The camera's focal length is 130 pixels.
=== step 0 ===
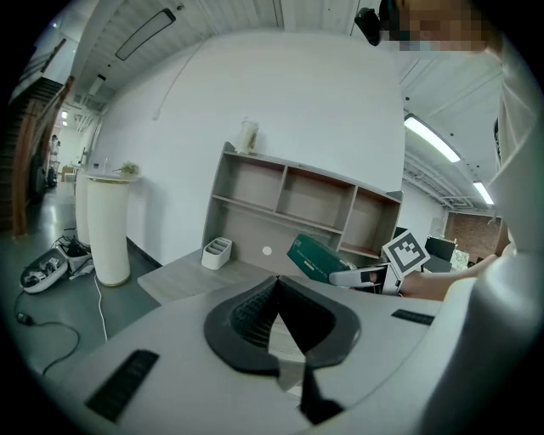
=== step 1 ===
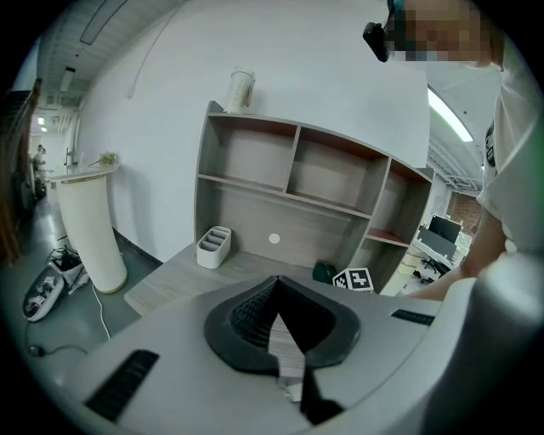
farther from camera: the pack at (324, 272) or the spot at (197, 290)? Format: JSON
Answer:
{"value": "pack at (324, 272)"}
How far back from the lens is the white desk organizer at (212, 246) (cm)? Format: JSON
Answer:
{"value_cm": 48.3}
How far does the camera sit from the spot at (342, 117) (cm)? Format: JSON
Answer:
{"value_cm": 40.3}
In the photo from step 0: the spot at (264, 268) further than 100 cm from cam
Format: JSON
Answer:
{"value": false}
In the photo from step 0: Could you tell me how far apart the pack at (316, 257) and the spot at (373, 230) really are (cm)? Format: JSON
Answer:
{"value_cm": 56.3}
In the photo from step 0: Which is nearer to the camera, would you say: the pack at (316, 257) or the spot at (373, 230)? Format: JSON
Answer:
{"value": "pack at (316, 257)"}
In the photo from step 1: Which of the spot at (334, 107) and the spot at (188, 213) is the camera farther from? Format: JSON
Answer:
{"value": "spot at (188, 213)"}
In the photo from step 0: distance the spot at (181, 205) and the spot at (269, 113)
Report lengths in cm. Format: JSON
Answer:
{"value_cm": 81.9}
